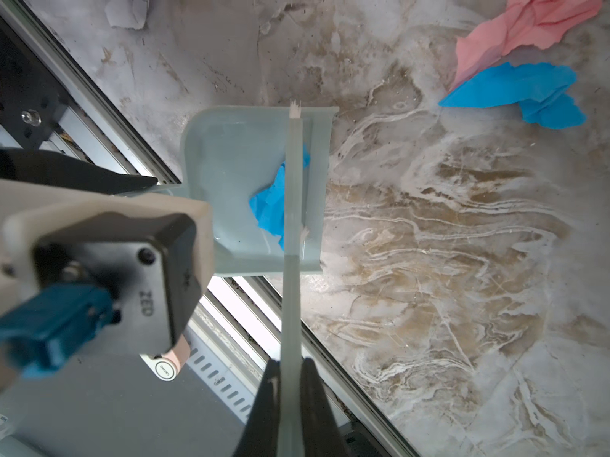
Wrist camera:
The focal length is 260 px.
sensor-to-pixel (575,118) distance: 18cm.
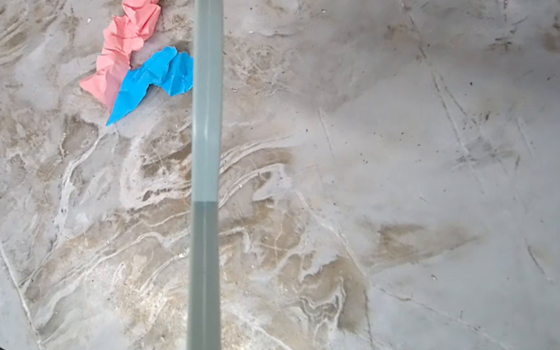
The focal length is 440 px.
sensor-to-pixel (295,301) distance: 30cm.
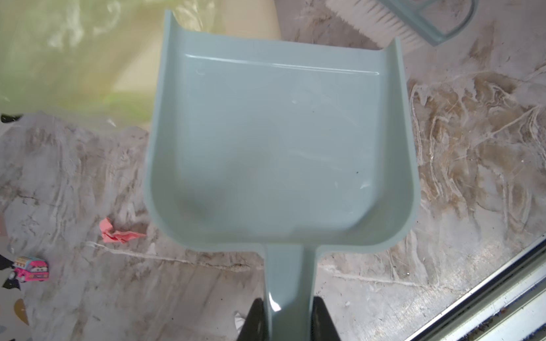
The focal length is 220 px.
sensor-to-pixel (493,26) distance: 28cm.
